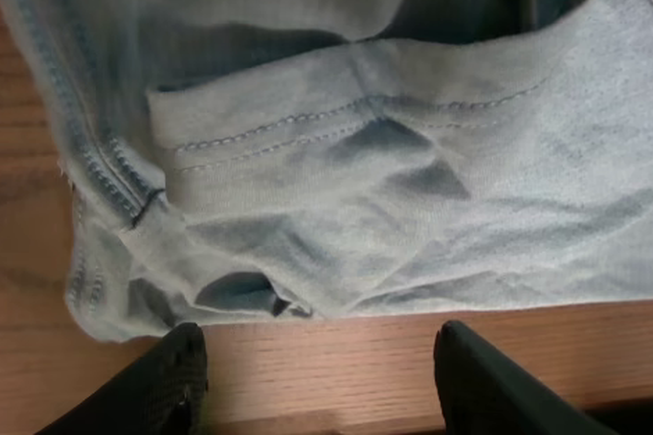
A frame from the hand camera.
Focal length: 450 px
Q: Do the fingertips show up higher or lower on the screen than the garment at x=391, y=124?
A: lower
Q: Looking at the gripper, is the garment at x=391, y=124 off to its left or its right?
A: right
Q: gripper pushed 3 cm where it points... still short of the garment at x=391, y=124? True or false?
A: true
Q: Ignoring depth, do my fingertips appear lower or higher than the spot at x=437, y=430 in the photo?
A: higher
